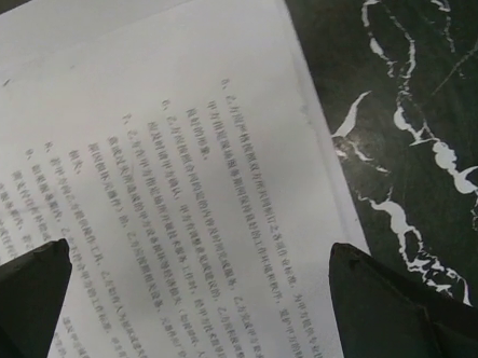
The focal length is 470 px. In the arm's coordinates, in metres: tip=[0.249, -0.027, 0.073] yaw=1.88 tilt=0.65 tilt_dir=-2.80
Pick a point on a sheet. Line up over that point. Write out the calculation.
Sheet: pixel (134, 146)
Where the gripper would land: (203, 208)
Error right in the picture ≈ -0.030 m
Error up in the picture ≈ 0.028 m
Picture right, in the arm's axes = (cos(yaw), sin(yaw)) = (cos(1.88), sin(1.88)) = (-0.304, 0.953)
Picture up, in the arm's axes = (-sin(yaw), cos(yaw)) = (-0.953, -0.304)
Move = error right · picture right + error up · picture up = -0.030 · (-0.304, 0.953) + 0.028 · (-0.953, -0.304) = (-0.018, -0.037) m
Target = tip + move = (0.249, -0.027) + (-0.018, -0.037) = (0.231, -0.064) m
Distance to move = √((-0.018)² + (-0.037)²) = 0.041 m
Lined up already (within 0.02 m)? 0.041 ≥ 0.02, so no
